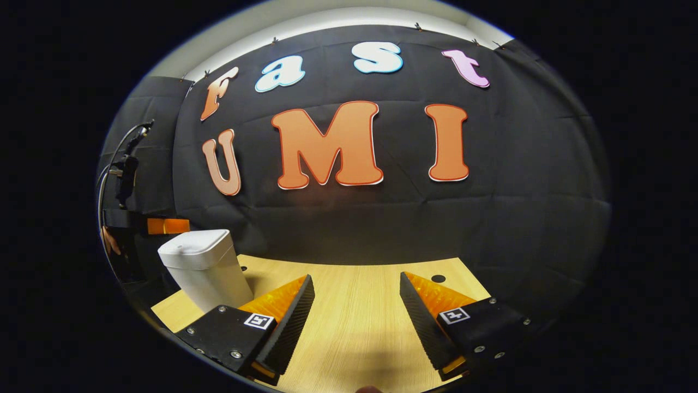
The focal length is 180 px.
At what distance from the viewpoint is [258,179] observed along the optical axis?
0.614 meters

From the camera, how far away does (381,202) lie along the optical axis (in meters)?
0.590

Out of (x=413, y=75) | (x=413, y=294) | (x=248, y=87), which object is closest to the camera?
(x=413, y=294)

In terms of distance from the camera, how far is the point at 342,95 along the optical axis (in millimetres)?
509

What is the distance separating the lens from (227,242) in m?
0.384

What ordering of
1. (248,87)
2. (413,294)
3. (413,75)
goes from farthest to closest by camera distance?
(248,87)
(413,75)
(413,294)

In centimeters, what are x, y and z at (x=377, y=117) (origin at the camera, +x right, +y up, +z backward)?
(9.2, 31.6, -51.6)

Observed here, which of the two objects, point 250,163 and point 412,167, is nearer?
point 412,167

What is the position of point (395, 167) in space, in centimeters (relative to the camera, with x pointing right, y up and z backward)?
(15.0, 12.8, -55.3)

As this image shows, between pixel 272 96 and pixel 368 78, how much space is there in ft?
1.251

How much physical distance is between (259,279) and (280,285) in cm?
10.4

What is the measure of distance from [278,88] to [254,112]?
146 mm

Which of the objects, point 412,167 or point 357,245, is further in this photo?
point 357,245

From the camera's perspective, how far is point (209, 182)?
628 mm

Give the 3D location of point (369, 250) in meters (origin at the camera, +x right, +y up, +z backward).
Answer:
(0.077, -0.215, -0.650)

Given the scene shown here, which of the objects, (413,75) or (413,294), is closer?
(413,294)

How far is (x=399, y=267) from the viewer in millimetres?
641

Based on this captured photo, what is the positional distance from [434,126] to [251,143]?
69.3 cm

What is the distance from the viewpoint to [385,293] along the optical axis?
493 millimetres

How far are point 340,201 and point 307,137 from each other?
10.92 inches

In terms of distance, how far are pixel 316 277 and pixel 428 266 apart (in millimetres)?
451

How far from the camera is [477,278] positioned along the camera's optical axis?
647 millimetres

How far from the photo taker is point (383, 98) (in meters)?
0.496
